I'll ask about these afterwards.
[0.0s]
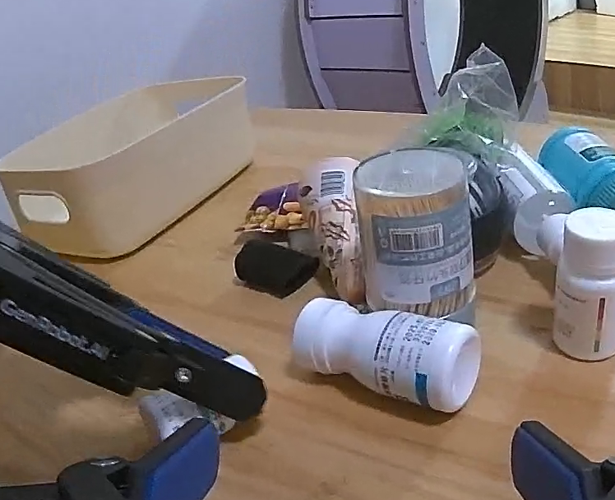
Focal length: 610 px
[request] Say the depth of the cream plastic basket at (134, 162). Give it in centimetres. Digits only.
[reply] 38.7
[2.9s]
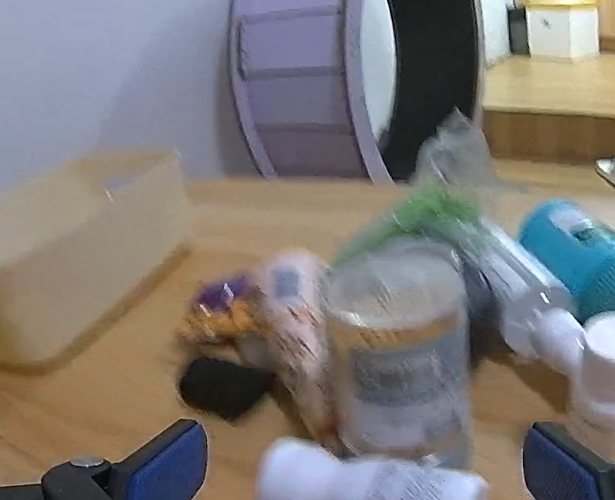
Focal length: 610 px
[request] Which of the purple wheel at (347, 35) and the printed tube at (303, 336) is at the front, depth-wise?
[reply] printed tube
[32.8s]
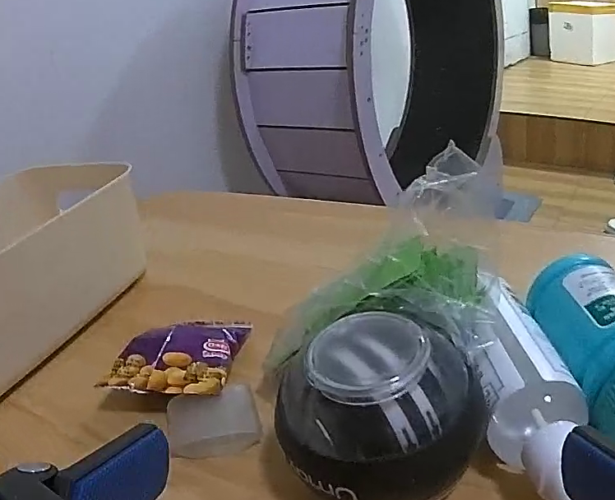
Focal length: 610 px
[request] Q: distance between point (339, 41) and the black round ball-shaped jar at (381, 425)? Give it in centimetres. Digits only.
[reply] 93.2
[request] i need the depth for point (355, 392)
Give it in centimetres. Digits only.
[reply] 17.7
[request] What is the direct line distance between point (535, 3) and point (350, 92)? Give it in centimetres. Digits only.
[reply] 258.5
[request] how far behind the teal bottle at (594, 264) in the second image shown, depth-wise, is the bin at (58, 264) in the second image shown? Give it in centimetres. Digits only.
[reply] 6.5
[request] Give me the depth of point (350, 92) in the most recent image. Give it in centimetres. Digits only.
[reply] 102.8
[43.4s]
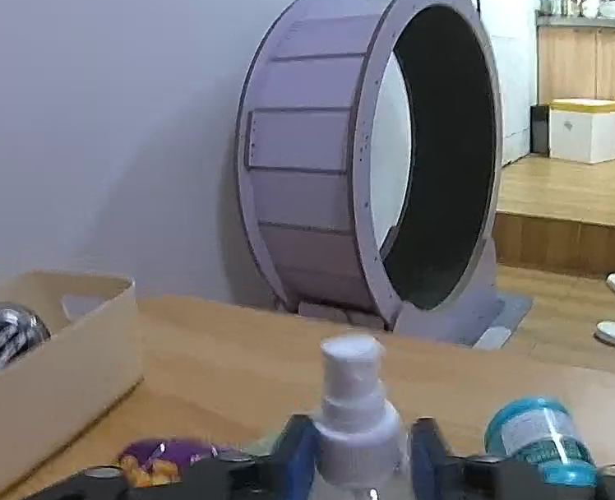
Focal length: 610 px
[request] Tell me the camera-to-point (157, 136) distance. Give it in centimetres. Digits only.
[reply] 117.8
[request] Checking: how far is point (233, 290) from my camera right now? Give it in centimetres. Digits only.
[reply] 143.0
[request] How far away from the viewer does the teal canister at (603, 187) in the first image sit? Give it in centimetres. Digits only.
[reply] 29.2
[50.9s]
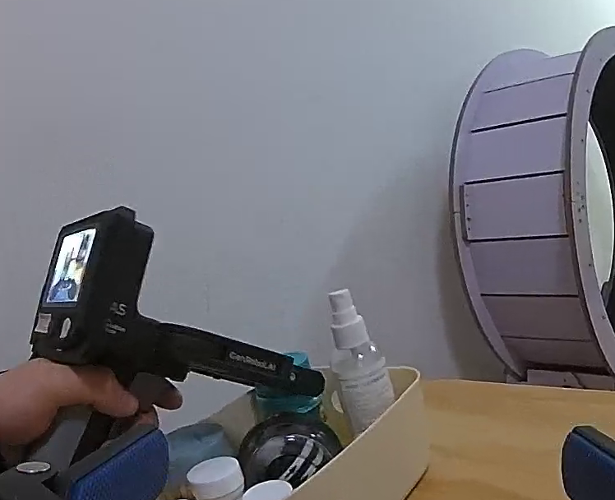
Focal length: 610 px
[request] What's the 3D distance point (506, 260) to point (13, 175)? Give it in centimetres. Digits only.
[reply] 87.3
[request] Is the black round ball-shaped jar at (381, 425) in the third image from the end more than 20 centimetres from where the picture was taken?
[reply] nope
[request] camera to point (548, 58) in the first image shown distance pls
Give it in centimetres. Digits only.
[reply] 208.3
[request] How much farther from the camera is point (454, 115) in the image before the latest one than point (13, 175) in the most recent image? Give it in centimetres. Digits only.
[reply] 88.0
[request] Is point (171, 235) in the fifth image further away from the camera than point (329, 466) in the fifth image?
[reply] yep
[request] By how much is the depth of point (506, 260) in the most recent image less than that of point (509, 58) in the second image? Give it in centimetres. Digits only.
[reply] 187.1
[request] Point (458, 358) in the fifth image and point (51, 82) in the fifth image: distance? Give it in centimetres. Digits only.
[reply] 103.9
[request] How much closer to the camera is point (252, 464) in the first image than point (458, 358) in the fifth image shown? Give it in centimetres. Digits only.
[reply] 114.8
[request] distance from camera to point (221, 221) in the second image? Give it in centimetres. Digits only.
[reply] 49.7
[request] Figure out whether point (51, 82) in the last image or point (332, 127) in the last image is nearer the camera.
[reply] point (51, 82) in the last image
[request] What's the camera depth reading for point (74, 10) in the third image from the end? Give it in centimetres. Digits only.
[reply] 95.3
